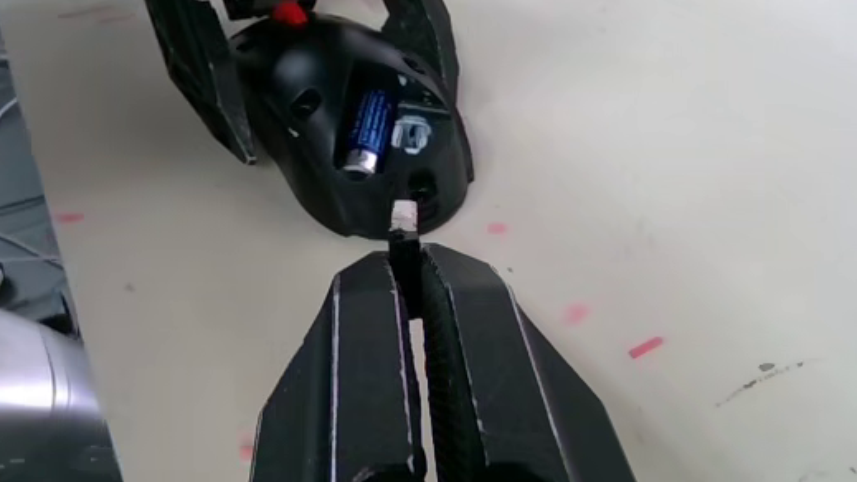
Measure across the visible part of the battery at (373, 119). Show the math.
Physical span ≈ 2.7 cm
Edge pixels: (360, 174), (381, 89)
Span in pixels = sqrt((381 - 360)^2 + (174 - 89)^2) = 88 px
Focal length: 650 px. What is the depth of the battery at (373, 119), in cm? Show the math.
Depth = focal length * physical span / span in pixels = 650 * 2.7 / 88 = 19.9 cm
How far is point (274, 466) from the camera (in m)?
0.062
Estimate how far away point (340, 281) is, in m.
0.084
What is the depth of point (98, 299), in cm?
18.0
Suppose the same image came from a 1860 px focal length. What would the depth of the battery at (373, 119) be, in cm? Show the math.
Depth = focal length * physical span / span in pixels = 1860 * 2.7 / 88 = 57.1 cm
